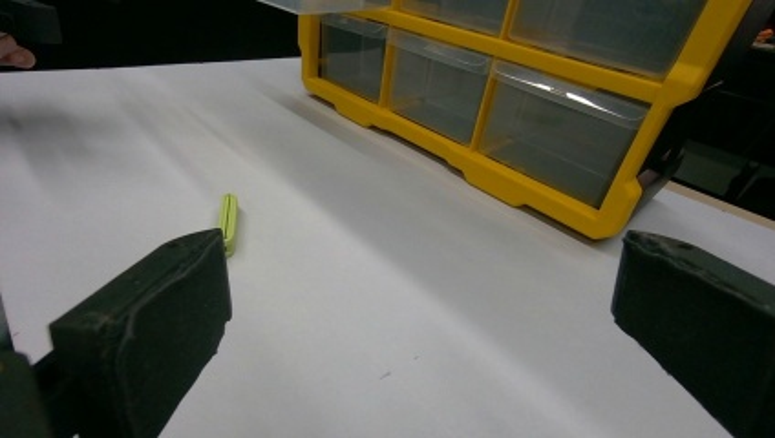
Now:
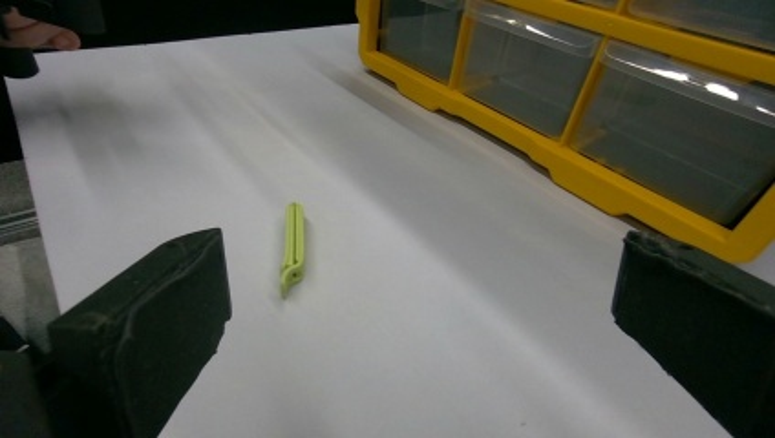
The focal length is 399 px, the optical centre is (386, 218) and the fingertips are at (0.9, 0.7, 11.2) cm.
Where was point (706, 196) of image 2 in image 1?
[580, 184]
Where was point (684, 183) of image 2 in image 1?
[565, 175]
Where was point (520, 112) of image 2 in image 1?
[440, 125]
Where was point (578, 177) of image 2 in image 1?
[486, 176]
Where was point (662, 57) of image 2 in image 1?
[536, 72]
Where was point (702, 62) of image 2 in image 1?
[562, 75]
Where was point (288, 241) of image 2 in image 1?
[221, 222]
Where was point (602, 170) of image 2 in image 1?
[505, 169]
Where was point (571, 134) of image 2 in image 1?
[478, 140]
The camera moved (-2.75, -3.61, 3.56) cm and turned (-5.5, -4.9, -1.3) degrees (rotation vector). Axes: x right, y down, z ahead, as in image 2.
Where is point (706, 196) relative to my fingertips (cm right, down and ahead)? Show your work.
Same point in image 1: (580, 184)
Lens distortion: small
Corrected for the turn = (580, 184) rotated by (5.5, 4.9, 1.3) degrees = (628, 147)
Disparity in x = 628 − 706 = -78 px
Pixels from centre = 628 − 386 = 242 px
Depth = (focal length × move right − pixels from centre × move ahead) ÷ disparity = (399 × (-2.75) − 242 × 3.56) ÷ (-78) = (-1097.25 − 861.52) ÷ (-78) = -1958.77 ÷ (-78) = 25.1 cm
Right of the camera ≈ 20.4 cm
Down from the camera ≈ -1.4 cm
Offset = (right, down, depth) − fingertips = (20.4, -1.4, 25.1) − (0.9, 0.7, 11.2) = (19.5, -2.1, 13.9) cm
Between the fingers? no
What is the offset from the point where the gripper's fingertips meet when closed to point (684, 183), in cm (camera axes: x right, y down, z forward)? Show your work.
Same point in image 1: (565, 175)
Lens distortion: small
Corrected for the turn = (565, 175) rotated by (5.5, 4.9, 1.3) degrees = (612, 138)
Disparity in x = 612 − 684 = -72 px
Pixels from centre = 612 − 386 = 226 px
Depth = (focal length × move right − pixels from centre × move ahead) ÷ disparity = (399 × (-2.75) − 226 × 3.56) ÷ (-72) = (-1097.25 − 804.56) ÷ (-72) = -1901.81 ÷ (-72) = 26.4 cm
Right of the camera ≈ 19.9 cm
Down from the camera ≈ -2.4 cm
Offset = (right, down, depth) − fingertips = (19.9, -2.4, 26.4) − (0.9, 0.7, 11.2) = (19.0, -3.1, 15.2) cm
Between the fingers? no
